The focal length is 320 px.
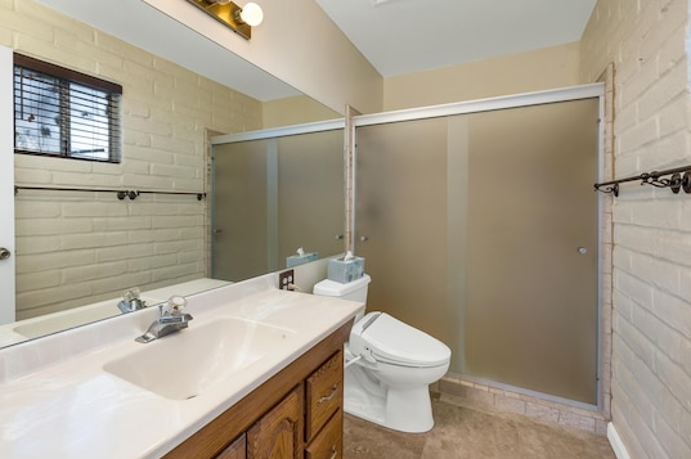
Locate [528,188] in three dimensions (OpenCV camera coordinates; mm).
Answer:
(1047, -241, 1904)

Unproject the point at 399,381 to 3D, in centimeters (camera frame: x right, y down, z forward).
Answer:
(26, 76, 164)

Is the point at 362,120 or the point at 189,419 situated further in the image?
the point at 362,120

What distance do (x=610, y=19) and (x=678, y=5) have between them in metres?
0.75

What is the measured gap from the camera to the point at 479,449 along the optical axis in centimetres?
165

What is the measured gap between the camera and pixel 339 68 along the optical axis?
2.12 metres

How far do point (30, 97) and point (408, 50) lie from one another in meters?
2.28

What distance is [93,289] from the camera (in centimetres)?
89

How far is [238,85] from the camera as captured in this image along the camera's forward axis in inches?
53.3

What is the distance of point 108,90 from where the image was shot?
0.89 metres

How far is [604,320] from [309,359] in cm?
162

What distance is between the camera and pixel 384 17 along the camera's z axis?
6.47 feet

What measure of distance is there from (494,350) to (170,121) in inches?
82.5

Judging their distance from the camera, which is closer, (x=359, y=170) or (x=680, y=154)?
(x=680, y=154)

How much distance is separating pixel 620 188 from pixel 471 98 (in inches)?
52.5

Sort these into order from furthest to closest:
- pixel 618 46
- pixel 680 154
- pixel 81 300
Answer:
pixel 618 46, pixel 680 154, pixel 81 300

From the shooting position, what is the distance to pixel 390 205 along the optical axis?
7.37 ft

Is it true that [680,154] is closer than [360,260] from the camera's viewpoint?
Yes

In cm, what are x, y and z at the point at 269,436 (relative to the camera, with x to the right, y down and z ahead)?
(-20, 54, 84)

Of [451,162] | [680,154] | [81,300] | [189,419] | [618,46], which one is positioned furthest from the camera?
[451,162]

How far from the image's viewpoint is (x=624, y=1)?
148cm

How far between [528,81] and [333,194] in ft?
5.53

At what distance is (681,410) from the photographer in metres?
1.06
